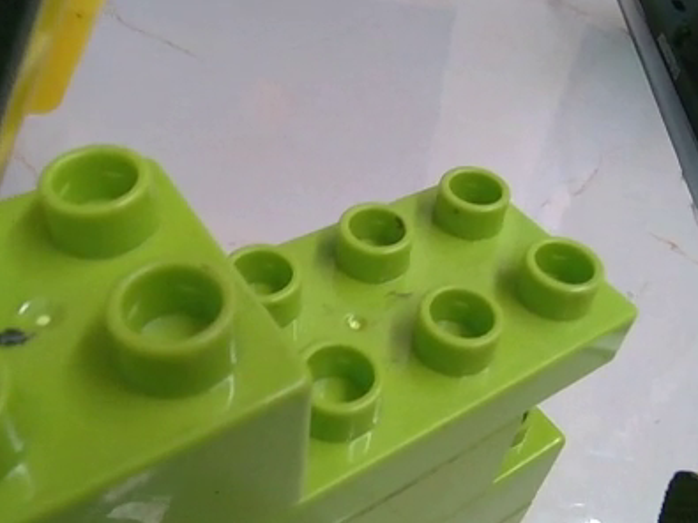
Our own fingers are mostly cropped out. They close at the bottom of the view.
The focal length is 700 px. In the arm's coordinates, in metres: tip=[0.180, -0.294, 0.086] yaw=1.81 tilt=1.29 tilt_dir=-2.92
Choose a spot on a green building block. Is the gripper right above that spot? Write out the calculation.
Green building block: pixel (276, 410)
Spot straight below the gripper: (323, 508)
Offset right in the picture ≈ -0.006 m
Offset up in the picture ≈ -0.011 m, ignoring height (the point only appears above the landing spot because of the viewpoint)
Picture right, in the arm's axes = (cos(yaw), sin(yaw)) = (cos(1.81), sin(1.81)) = (-0.237, 0.972)
Picture up, in the arm's axes = (-sin(yaw), cos(yaw)) = (-0.972, -0.237)
Move = offset right × picture right + offset up × picture up = -0.006 × (-0.237, 0.972) + (-0.011) × (-0.972, -0.237) = (0.012, -0.003) m
New position = tip + move = (0.180, -0.294) + (0.012, -0.003) = (0.192, -0.297) m
Distance to move = √(0.012² + (-0.003)²) = 0.012 m
Lined up (within 0.02 m)? 0.012 < 0.02, so yes
